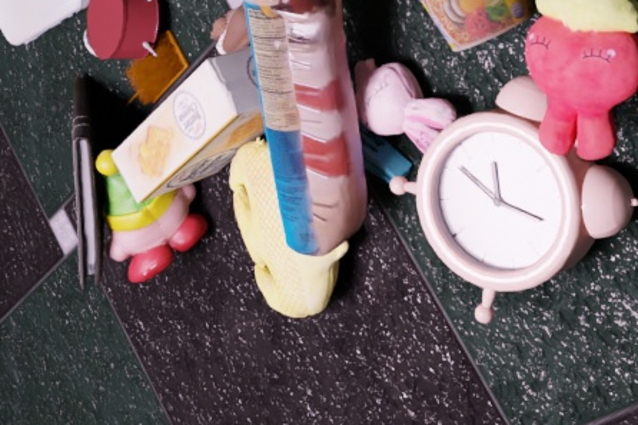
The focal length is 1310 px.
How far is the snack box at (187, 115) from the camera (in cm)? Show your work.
Opposite edges: (118, 170), (249, 53)
Real size: about 16.1 cm
Size in the image = sqrt((249 - 118)^2 + (170 - 53)^2) = 176 px
Depth = focal length * real size / size in the image = 1310 * 16.1 / 176 = 119.8 cm
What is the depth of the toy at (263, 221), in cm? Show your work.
Opposite edges: (228, 168), (332, 295)
Real size: about 14.8 cm
Size in the image = sqrt((332 - 228)^2 + (295 - 168)^2) = 164 px
Depth = focal length * real size / size in the image = 1310 * 14.8 / 164 = 118.2 cm
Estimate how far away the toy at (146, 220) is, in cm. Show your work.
Opposite edges: (102, 150), (139, 283)
Real size: about 13.7 cm
Size in the image = sqrt((139 - 102)^2 + (283 - 150)^2) = 138 px
Depth = focal length * real size / size in the image = 1310 * 13.7 / 138 = 130.1 cm
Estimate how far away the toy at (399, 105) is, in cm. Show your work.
Opposite edges: (355, 69), (436, 137)
Real size: about 8.6 cm
Size in the image = sqrt((436 - 355)^2 + (137 - 69)^2) = 106 px
Depth = focal length * real size / size in the image = 1310 * 8.6 / 106 = 106.3 cm
